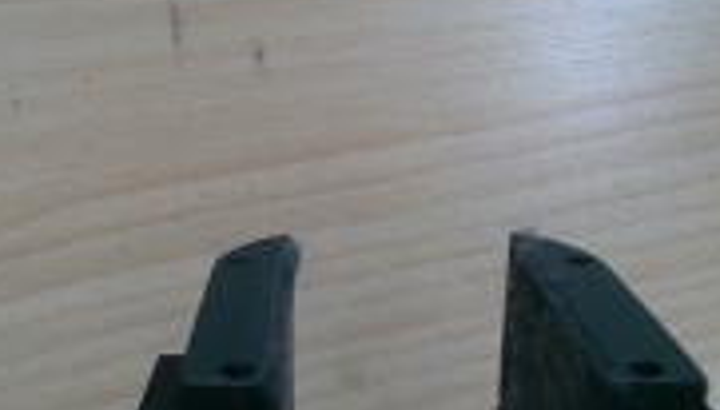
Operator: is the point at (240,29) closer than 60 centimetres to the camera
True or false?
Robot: True
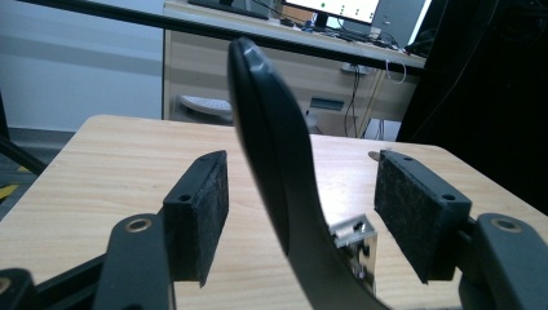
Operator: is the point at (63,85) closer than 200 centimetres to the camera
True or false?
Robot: True
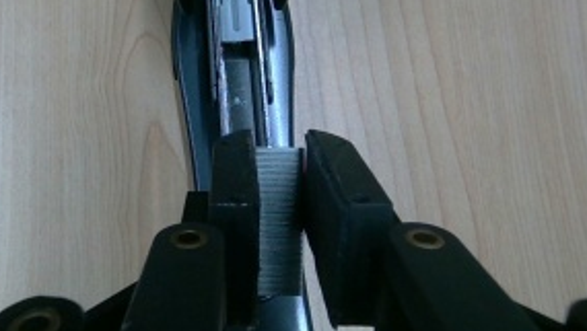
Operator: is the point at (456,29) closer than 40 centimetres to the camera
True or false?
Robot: True
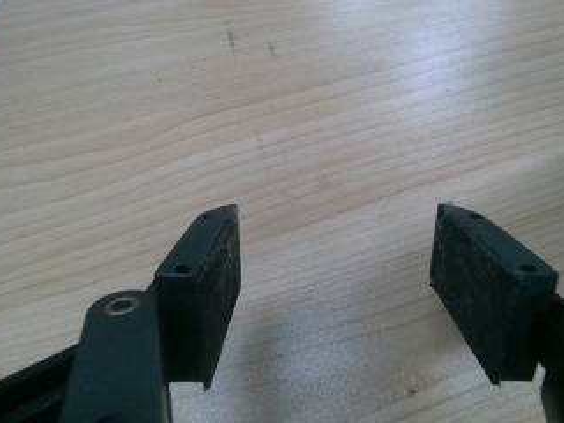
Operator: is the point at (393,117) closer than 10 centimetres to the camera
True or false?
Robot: False
